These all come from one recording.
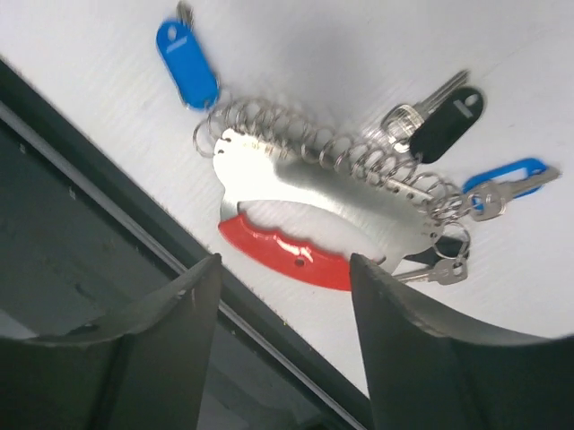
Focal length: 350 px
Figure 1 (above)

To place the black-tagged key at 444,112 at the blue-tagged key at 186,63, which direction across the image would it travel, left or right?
Left
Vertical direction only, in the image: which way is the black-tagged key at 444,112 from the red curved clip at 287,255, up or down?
Up
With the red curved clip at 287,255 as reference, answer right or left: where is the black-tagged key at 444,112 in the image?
Right
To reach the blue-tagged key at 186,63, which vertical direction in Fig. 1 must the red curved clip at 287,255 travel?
Up
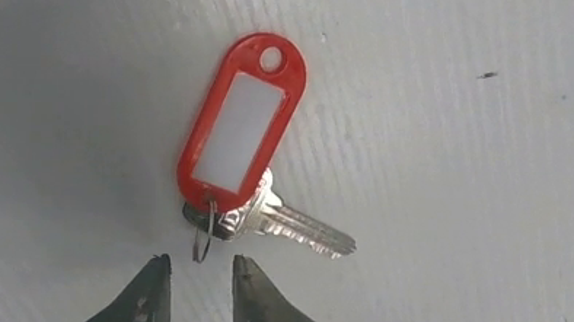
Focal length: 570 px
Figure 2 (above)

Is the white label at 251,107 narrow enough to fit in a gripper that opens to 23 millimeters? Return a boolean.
True
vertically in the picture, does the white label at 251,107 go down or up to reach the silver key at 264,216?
Down
